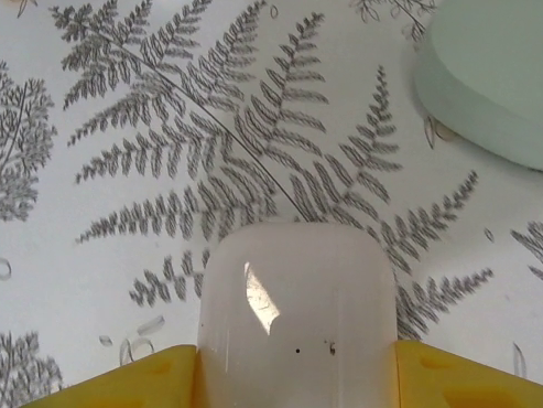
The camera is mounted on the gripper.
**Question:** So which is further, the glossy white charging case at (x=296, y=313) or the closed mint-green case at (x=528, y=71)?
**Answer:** The closed mint-green case

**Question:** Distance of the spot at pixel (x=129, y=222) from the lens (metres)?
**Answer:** About 0.120m

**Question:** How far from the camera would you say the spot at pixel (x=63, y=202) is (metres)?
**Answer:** About 0.123m

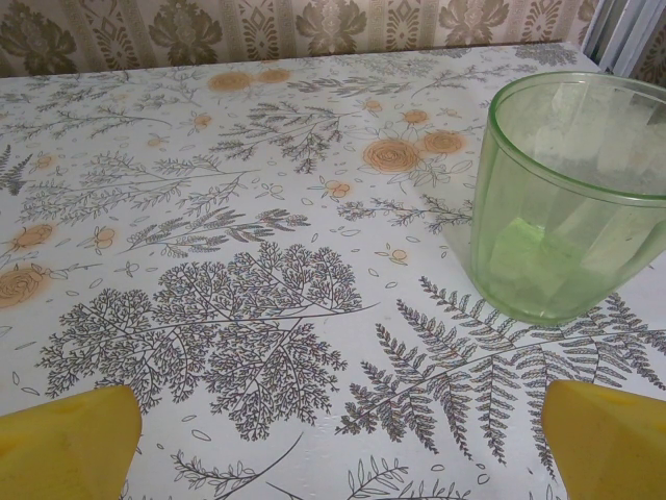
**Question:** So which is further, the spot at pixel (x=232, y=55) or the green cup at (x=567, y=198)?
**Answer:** The spot at pixel (x=232, y=55)

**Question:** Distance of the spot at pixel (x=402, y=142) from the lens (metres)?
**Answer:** About 0.300m

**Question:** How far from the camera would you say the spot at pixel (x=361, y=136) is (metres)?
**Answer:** About 0.306m

